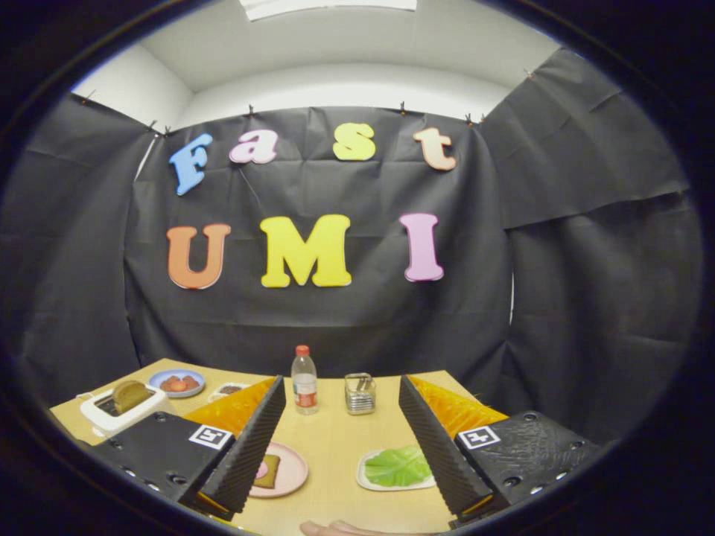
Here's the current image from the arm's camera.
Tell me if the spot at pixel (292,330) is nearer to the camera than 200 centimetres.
yes
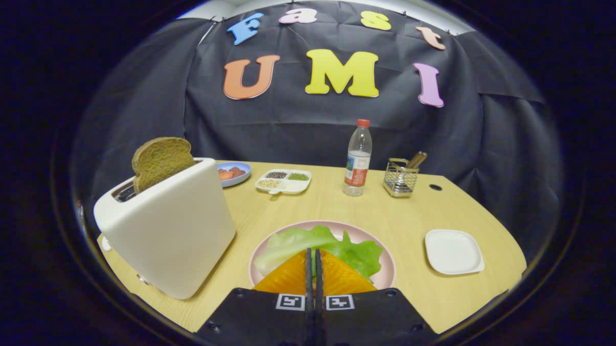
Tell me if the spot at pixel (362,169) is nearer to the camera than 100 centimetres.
yes
